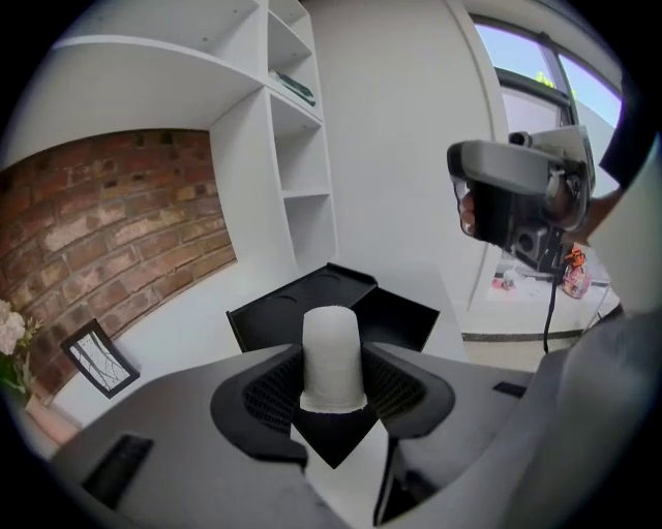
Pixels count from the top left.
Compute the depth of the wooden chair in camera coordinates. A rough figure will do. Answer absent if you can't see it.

absent

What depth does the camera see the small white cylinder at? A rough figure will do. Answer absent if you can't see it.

About 10cm.

